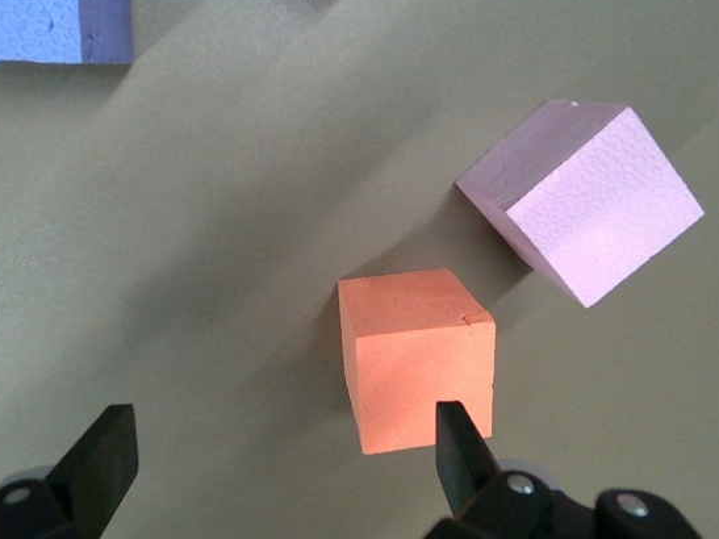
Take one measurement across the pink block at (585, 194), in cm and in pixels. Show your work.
True size ≈ 8.0 cm
Endpoints: (523, 122), (644, 261)
Size in the image = √((644 - 523)² + (261 - 122)²) = 184 px
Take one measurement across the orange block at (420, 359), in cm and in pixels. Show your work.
True size ≈ 8.1 cm
Endpoints: (411, 272), (430, 444)
Size in the image = √((430 - 411)² + (444 - 272)²) = 173 px
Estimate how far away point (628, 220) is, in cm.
19.9
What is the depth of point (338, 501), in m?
0.31
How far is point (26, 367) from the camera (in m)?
0.26
